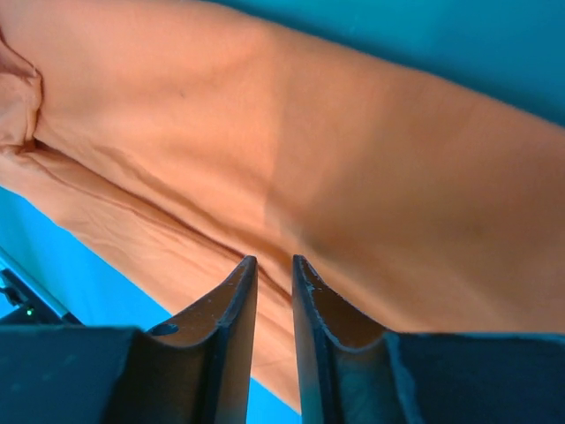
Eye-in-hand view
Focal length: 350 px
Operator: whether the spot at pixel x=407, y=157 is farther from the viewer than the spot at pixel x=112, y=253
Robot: No
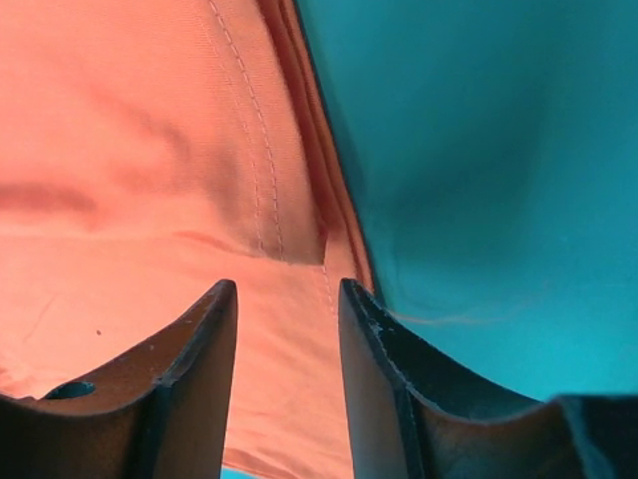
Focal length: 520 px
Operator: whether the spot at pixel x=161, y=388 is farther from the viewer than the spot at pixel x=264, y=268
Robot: No
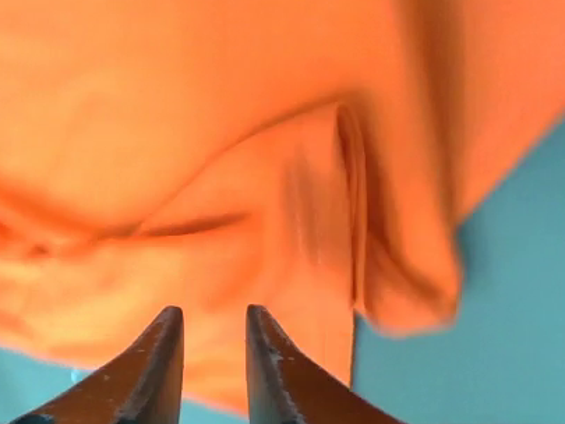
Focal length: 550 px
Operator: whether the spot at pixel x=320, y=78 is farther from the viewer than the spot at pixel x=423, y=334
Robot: No
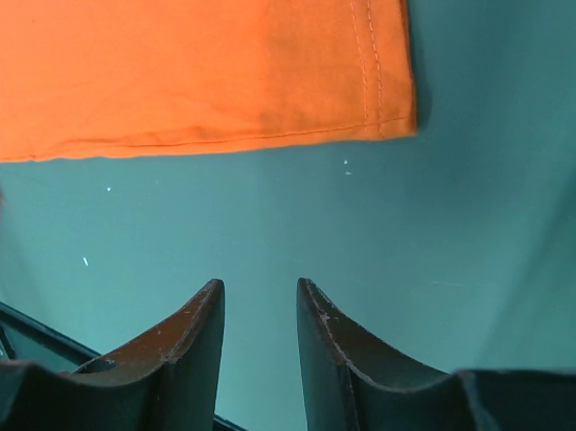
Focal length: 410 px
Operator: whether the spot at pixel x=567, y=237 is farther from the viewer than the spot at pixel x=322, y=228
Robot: No
